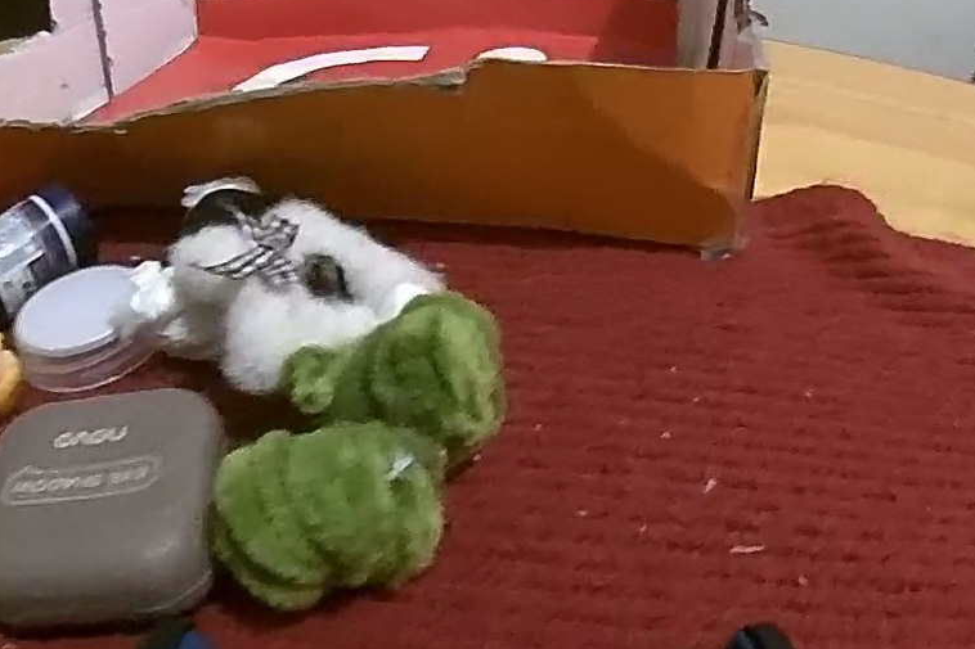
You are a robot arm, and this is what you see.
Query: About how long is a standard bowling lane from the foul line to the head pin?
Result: 60 feet (about 18.3 m)
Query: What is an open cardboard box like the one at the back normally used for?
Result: Holding or storing things
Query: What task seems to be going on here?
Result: Possibly sorting or tidying small items
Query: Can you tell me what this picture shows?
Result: A grey case, fuzzy green and white items, and a round clear-sided container sit on a ribbed red cloth in front of an open cardboard box.
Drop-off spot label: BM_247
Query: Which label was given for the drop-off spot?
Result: The drop-off spot is labelled BM_247.
Query: is the green plush at x=341, y=503 thinner than 6 cm across
Result: Yes.
